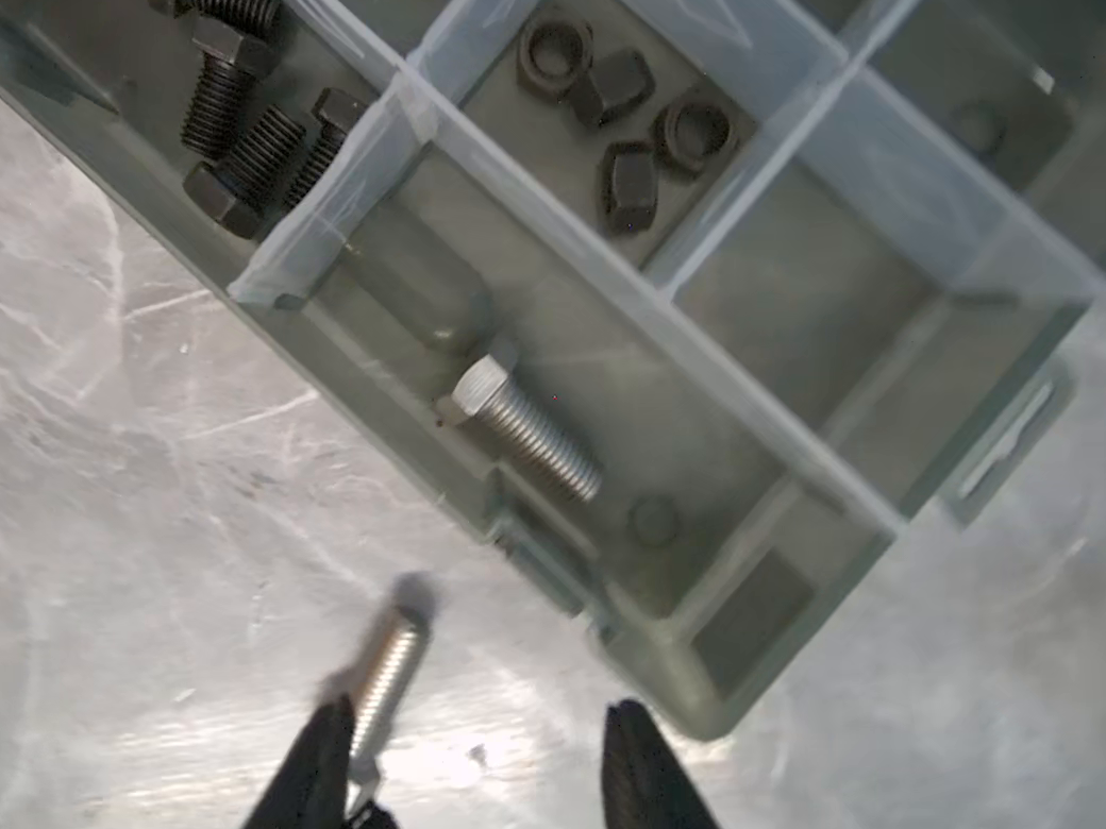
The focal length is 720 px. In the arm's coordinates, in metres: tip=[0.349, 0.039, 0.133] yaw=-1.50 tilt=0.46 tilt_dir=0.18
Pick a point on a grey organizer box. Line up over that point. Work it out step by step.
Grey organizer box: pixel (702, 692)
Going straight down, the gripper lands at: (490, 558)
Error right in the picture ≈ 0.053 m
Error up in the picture ≈ -0.035 m
Picture right, in the arm's axes = (cos(yaw), sin(yaw)) = (cos(-1.50), sin(-1.50)) = (0.071, -0.997)
Picture up, in the arm's axes = (-sin(yaw), cos(yaw)) = (0.997, 0.071)
Move = error right × picture right + error up × picture up = 0.053 × (0.071, -0.997) + (-0.035) × (0.997, 0.071) = (-0.031, -0.055) m
Target = tip + move = (0.349, 0.039) + (-0.031, -0.055) = (0.318, -0.016) m
Length of the move = √((-0.031)² + (-0.055)²) = 0.063 m
Already lined up (within 0.02 m)? 0.063 ≥ 0.02, so no
